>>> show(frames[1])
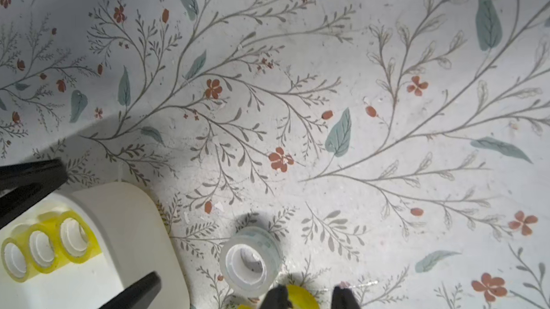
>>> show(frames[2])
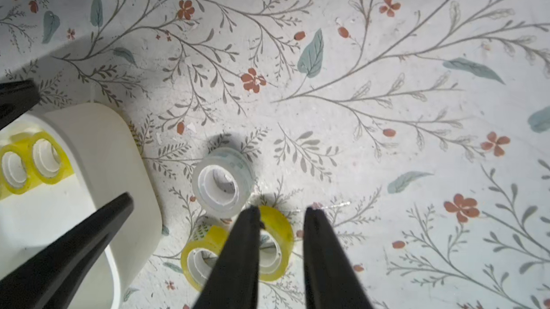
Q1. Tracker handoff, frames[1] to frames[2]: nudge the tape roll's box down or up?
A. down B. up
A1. B. up

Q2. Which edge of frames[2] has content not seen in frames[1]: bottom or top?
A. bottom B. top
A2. A. bottom

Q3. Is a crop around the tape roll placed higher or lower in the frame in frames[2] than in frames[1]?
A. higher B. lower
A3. A. higher

